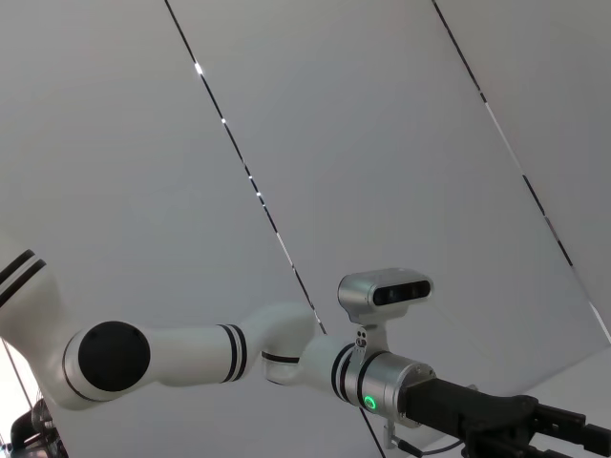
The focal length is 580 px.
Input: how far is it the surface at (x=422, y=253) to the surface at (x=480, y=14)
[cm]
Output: Roughly 37.6 cm.
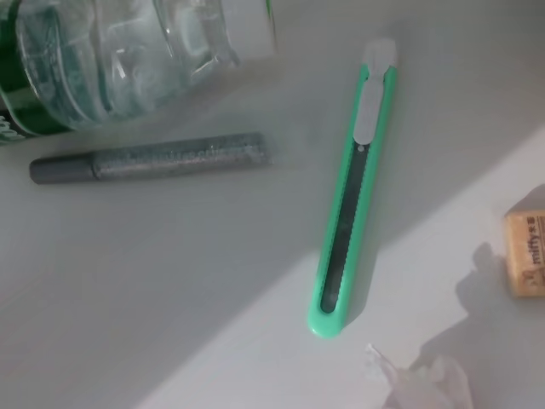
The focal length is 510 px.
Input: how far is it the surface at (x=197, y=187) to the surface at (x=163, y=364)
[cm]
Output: Roughly 7.9 cm.
